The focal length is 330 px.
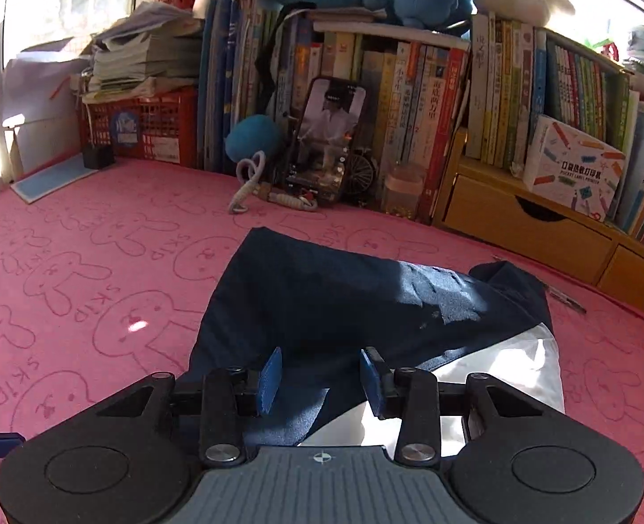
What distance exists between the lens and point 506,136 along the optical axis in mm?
377

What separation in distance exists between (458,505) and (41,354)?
0.939 feet

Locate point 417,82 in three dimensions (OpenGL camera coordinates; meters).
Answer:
(0.120, 0.228, -0.366)

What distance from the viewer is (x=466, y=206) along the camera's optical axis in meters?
0.38

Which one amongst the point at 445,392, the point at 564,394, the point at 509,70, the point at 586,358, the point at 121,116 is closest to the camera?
the point at 445,392

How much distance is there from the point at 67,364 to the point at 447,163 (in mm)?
441

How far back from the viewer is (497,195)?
14.00 inches

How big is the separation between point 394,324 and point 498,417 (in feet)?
0.32

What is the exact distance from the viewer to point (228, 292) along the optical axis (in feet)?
0.53

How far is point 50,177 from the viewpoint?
464 millimetres

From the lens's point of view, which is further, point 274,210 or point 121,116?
point 121,116

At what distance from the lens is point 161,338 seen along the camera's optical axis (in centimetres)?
22.2

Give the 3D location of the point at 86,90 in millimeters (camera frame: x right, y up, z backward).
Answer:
(-445, 331, -451)

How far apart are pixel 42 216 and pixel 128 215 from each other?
0.16m

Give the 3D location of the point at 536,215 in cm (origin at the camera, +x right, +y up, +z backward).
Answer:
(26.2, 5.9, -34.3)

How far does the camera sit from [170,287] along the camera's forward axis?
0.27 metres

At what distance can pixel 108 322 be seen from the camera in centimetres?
22.6

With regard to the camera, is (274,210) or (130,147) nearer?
(274,210)

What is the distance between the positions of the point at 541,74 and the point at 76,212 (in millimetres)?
650

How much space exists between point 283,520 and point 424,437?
35 mm

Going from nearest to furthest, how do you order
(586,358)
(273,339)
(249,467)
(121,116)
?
(249,467) → (273,339) → (586,358) → (121,116)

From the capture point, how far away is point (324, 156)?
0.41 m

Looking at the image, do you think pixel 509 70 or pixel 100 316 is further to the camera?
pixel 509 70
